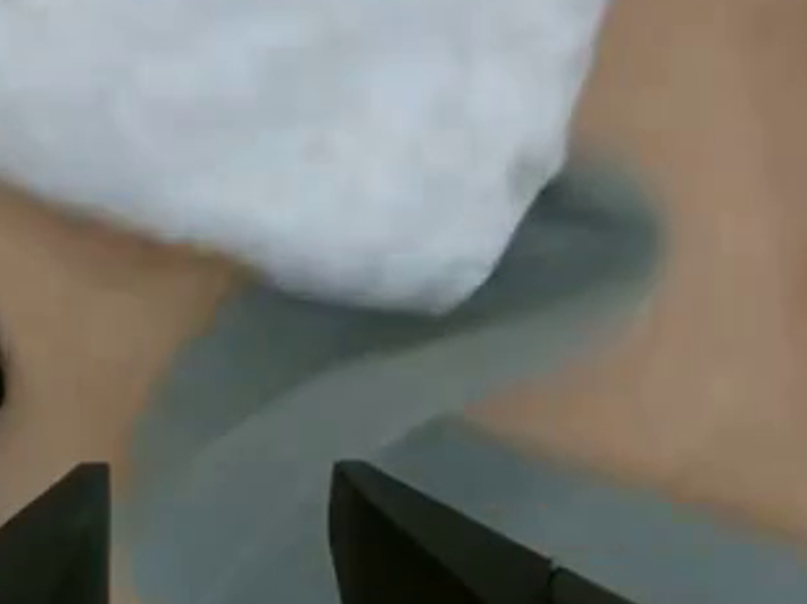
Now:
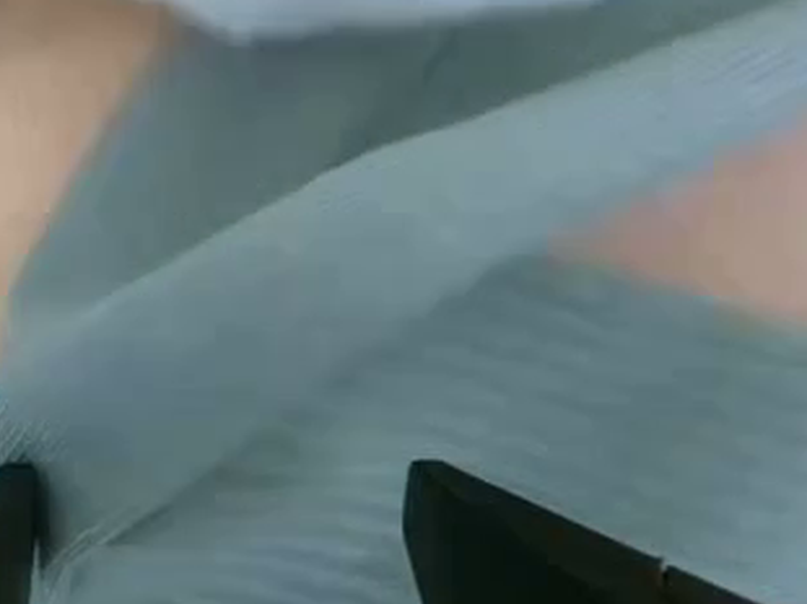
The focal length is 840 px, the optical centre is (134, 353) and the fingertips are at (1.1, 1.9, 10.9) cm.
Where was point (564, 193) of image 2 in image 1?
[466, 387]
